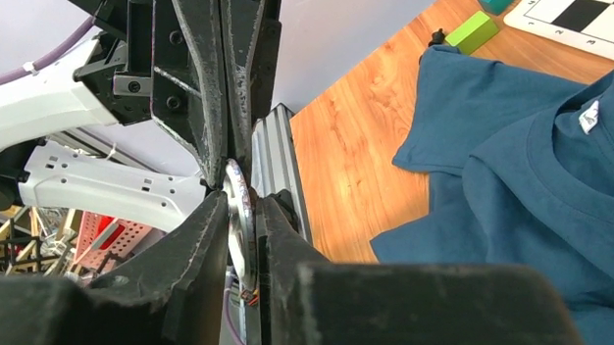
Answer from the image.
Question: How far are you from the white label at (588, 118)? Measure from the fingertips. (Unit: centimeters) Use a full sentence.
Answer: From the fingertips, the distance to the white label at (588, 118) comes to 28.9 cm.

Question: In the approach direction, what's the distance between the fingertips and the garment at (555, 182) in centimeters? Use a full sentence.
Answer: Looking down the gripper's axis, the fingertips are behind the garment by 9.8 cm.

Question: L/R offset to the garment from the tips in centimeters? Use a full sentence.
Answer: The TCP must translate sideways to align with the garment, by 22.5 cm to the right.

